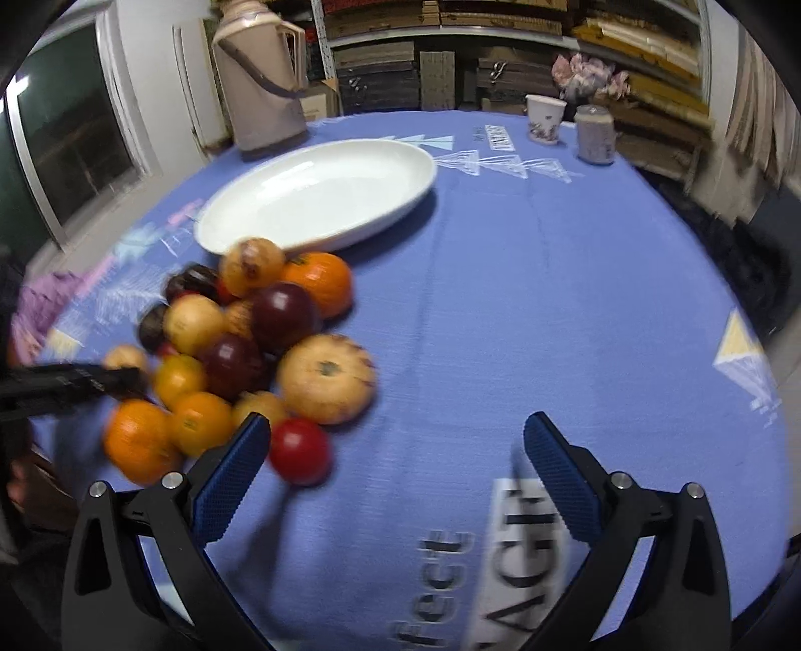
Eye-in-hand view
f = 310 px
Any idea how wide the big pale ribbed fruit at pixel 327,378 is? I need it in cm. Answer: Just about 4.7 centimeters.
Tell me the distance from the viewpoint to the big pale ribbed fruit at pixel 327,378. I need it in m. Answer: Its depth is about 0.135 meters.
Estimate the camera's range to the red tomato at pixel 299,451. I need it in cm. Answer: Maybe 11.6 centimeters.
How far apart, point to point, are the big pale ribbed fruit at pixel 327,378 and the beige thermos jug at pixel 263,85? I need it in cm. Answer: I get 56.5 centimeters.
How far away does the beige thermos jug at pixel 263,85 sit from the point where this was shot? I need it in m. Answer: Maybe 0.385 meters.
